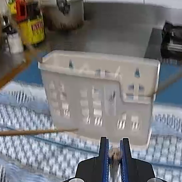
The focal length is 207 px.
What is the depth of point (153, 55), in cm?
73.9
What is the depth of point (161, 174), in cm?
31.3
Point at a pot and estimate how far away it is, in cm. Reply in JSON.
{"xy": [64, 7], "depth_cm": 78.6}
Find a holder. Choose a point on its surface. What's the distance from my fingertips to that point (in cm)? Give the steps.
Where the fingertips would meet: pixel (113, 149), depth ~ 12.9 cm
Holder: pixel (99, 98), depth ~ 31.6 cm
Ahead = object depth - fingertip depth = 31.6 - 12.9 = 18.7 cm
Right of the fingertips ~ -1.9 cm
Down from the fingertips ~ -2.6 cm
Total distance = sqrt(ahead**2 + right**2 + down**2) = sqrt(18.7**2 + (-1.9)**2 + (-2.6)**2) = 19.0 cm
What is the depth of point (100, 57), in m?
0.350
